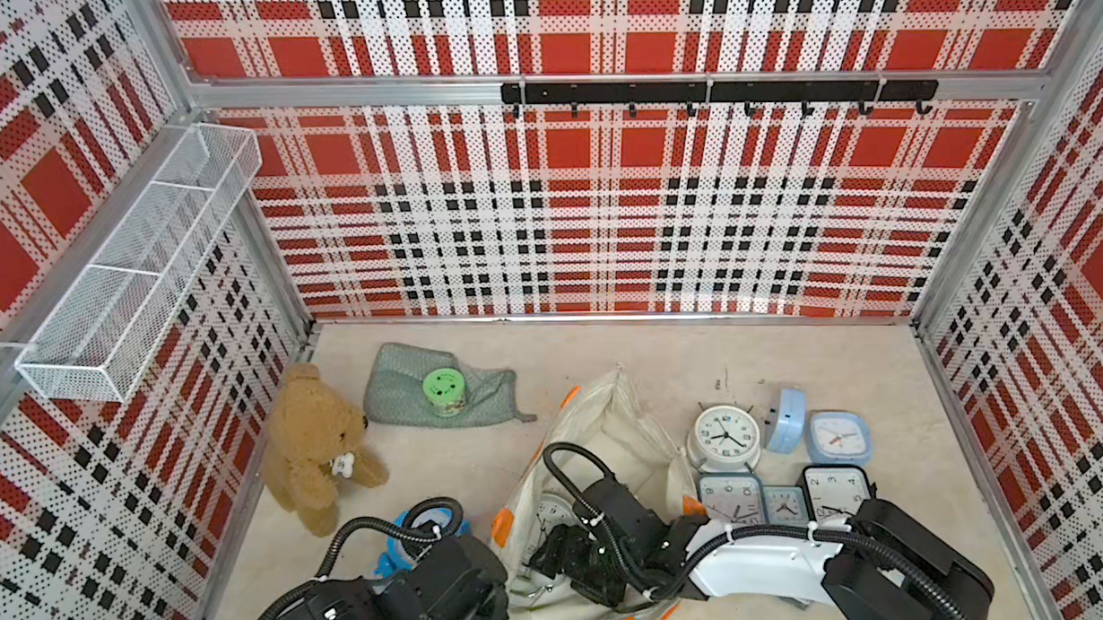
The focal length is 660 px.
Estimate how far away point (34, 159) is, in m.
0.675
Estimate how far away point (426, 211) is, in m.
1.094
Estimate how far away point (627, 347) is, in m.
1.223
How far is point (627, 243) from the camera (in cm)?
116.6
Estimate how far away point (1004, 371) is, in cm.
104.4
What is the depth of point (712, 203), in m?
1.093
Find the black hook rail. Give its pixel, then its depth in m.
(867, 92), 0.906 m
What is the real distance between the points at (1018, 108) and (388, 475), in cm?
107.9
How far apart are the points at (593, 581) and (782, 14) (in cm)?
76.1
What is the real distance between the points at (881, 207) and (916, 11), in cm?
31.3
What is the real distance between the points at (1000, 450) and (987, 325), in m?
0.207
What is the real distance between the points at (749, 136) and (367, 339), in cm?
75.5
